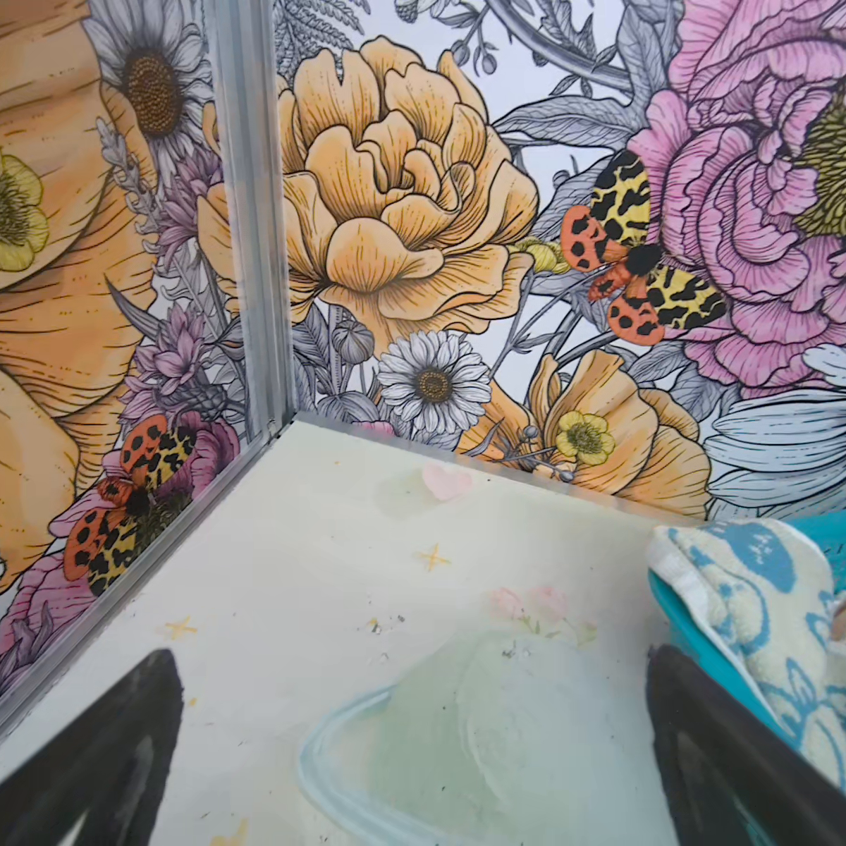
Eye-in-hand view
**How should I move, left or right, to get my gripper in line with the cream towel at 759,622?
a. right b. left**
a

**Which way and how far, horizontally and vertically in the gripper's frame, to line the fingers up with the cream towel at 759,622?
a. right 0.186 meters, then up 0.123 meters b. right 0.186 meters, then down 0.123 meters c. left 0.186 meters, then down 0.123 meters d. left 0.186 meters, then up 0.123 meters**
b

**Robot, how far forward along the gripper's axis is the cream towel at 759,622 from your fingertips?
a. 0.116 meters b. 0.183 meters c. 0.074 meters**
a

